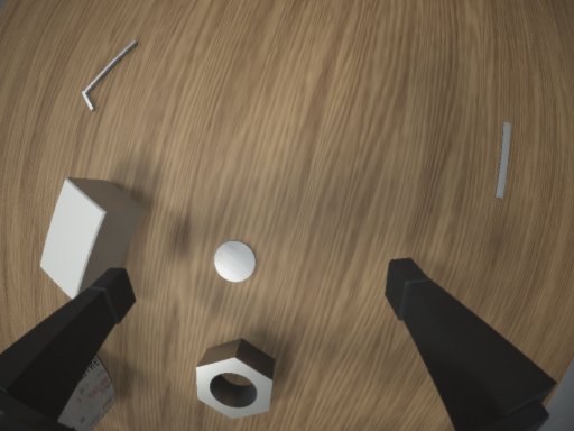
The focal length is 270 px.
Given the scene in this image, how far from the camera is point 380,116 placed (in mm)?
127

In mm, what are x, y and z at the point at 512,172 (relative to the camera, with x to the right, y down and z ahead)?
(139, -27, 127)

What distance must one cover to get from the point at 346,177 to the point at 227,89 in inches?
2.98

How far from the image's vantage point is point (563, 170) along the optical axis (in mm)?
125

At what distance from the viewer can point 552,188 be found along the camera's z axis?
0.415 feet

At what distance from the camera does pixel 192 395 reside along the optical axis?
14.0 centimetres

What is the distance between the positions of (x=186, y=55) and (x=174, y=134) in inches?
1.82

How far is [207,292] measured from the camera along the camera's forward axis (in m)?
0.14

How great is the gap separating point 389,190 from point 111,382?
214mm

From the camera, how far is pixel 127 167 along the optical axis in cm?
13.2

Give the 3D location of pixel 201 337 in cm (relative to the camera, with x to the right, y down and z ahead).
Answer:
(-4.8, 6.8, 13.7)

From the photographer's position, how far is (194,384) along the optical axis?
0.14 meters

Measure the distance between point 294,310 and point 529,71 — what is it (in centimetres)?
22.8

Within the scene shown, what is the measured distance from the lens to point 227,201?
0.13 m

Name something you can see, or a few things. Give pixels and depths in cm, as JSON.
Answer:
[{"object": "nut", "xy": [229, 392], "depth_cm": 13.0}, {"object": "coin", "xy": [234, 260], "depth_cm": 13.1}, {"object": "hex key", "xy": [104, 73], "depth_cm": 12.6}, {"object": "block", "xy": [88, 232], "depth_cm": 9.8}]
